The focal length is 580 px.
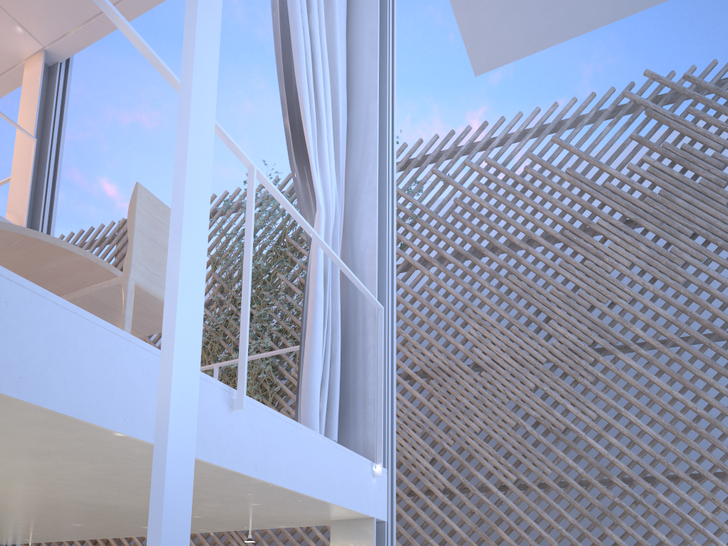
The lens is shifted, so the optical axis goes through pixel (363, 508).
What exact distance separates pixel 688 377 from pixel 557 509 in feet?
5.81

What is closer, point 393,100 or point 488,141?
point 393,100

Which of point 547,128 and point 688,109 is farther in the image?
point 547,128

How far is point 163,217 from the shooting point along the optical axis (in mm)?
1225

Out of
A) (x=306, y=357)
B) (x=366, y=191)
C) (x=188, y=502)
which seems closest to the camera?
(x=188, y=502)

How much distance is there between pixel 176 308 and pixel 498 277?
12.2 ft

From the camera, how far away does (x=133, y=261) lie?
1141 millimetres

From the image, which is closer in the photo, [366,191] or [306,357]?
[306,357]

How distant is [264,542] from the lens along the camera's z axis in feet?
12.7

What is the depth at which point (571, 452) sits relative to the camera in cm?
442

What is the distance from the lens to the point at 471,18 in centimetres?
300

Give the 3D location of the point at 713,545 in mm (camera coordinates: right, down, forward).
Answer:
(2340, 251, 3917)

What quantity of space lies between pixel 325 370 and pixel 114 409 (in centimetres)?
92

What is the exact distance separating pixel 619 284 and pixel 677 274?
0.30 m

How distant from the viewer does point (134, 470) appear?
3.77 ft

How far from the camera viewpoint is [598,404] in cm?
439

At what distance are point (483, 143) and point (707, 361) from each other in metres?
2.07

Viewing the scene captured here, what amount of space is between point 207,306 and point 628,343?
3033mm

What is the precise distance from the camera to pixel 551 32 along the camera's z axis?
3.07 meters

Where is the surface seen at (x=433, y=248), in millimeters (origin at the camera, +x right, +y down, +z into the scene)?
(451, -1688, 3802)

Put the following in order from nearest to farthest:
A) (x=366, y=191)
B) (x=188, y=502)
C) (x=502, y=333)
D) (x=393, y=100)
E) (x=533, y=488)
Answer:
(x=188, y=502), (x=366, y=191), (x=393, y=100), (x=533, y=488), (x=502, y=333)

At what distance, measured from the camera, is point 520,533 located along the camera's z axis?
332 cm

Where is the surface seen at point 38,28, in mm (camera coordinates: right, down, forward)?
(-1583, -2336, 2846)
